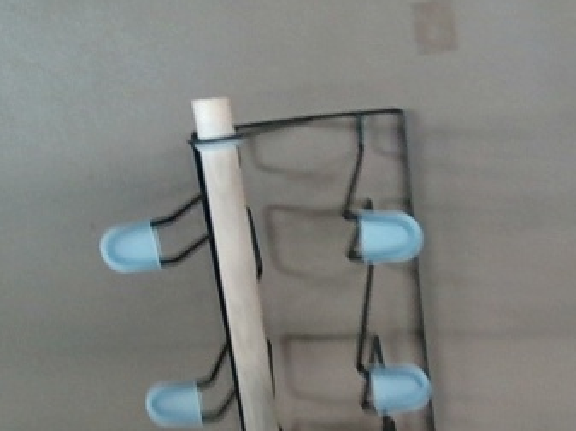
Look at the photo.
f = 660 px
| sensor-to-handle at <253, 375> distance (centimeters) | 26.0 |
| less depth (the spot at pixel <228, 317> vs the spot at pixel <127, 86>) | spot at pixel <228, 317> |
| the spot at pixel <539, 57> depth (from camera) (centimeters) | 38.0 |
